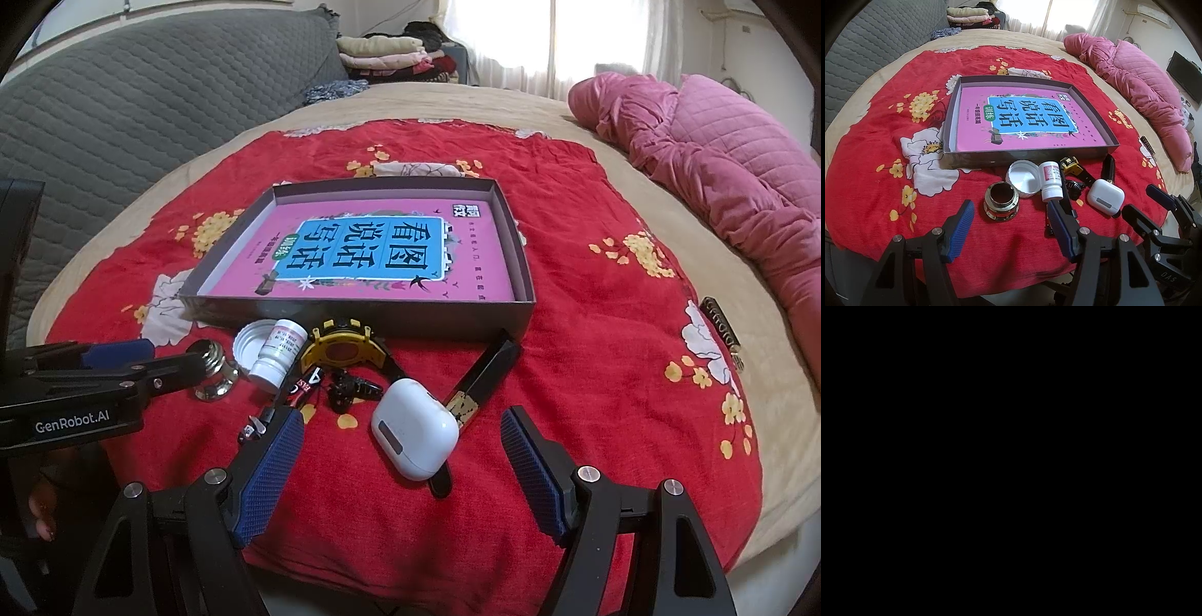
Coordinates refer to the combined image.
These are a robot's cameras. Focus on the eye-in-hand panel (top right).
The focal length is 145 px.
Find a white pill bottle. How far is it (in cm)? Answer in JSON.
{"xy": [1051, 182], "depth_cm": 16.6}
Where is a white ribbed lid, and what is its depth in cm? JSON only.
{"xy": [1024, 180], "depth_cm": 19.2}
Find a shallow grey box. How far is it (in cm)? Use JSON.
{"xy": [1032, 155], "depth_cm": 19.2}
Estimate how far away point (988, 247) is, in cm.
14.0
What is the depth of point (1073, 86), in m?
0.33
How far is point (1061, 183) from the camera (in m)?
0.17
